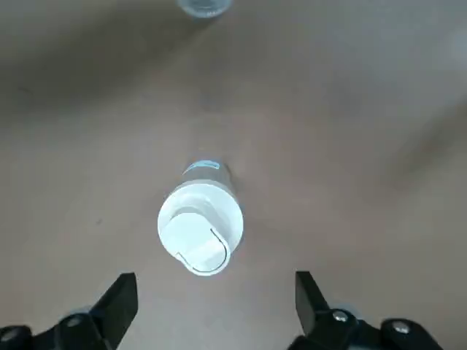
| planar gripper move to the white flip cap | left 0.011 metres, up 0.022 metres |
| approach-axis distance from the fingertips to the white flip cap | 0.012 metres |
